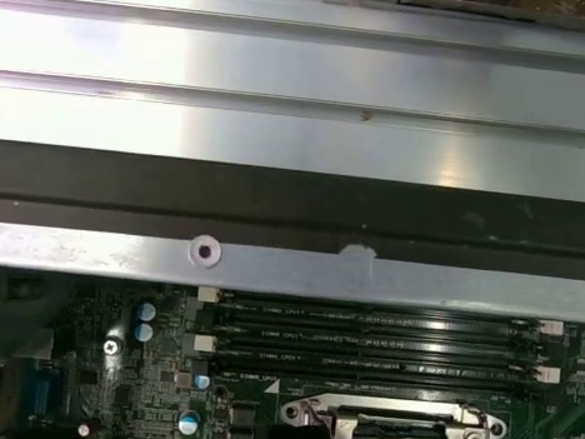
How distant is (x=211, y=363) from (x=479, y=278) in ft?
0.493

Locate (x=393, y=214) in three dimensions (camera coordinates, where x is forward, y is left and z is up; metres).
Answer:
(0.076, -0.015, 0.001)

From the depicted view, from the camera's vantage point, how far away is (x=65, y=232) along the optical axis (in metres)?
0.072

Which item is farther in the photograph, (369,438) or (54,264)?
(369,438)

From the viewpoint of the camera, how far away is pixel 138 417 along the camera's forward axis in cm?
20.8

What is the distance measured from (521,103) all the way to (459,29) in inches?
2.00

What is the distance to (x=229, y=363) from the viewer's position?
21.3 centimetres

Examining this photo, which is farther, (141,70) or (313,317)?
(141,70)

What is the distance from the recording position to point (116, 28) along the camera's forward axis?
253mm

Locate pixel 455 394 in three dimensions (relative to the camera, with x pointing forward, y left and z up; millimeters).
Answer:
(223, -73, -79)

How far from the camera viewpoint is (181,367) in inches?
8.36

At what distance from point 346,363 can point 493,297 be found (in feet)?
0.499

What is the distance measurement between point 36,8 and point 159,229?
23.5 centimetres

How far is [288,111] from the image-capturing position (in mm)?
259

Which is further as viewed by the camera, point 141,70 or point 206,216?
point 141,70

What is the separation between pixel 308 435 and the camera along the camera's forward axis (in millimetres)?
136

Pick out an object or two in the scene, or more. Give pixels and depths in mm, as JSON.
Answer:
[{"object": "cpu cover", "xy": [414, 410], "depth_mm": 219}]

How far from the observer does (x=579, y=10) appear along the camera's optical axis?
26.9 centimetres
